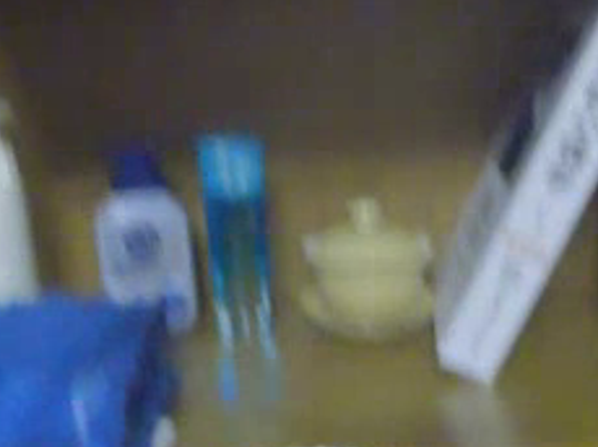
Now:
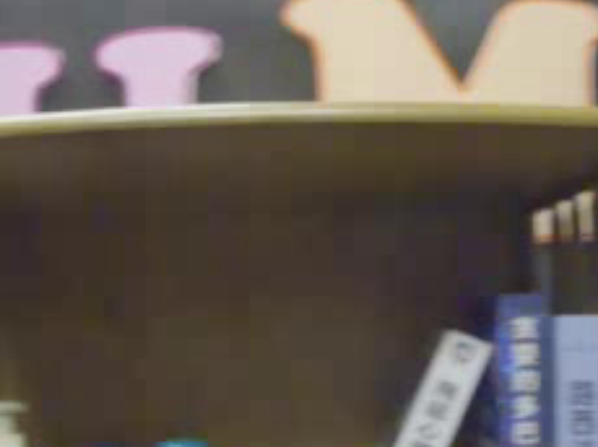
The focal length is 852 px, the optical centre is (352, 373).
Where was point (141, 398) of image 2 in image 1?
[172, 98]
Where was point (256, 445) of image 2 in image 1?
[329, 145]
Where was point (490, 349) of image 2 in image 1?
out of view
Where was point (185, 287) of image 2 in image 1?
out of view
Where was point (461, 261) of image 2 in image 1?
out of view
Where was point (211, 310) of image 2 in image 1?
out of view
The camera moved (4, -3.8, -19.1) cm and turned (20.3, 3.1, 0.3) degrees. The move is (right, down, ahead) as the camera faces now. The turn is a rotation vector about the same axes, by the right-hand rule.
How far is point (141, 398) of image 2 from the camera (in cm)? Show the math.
In image 1: (172, 98)
Lens distortion: too large to triangulate
Depth by eye ≈ 79.1 cm
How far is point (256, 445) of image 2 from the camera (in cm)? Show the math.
In image 1: (329, 145)
Lens distortion: too large to triangulate
Depth by eye ≈ 80.3 cm
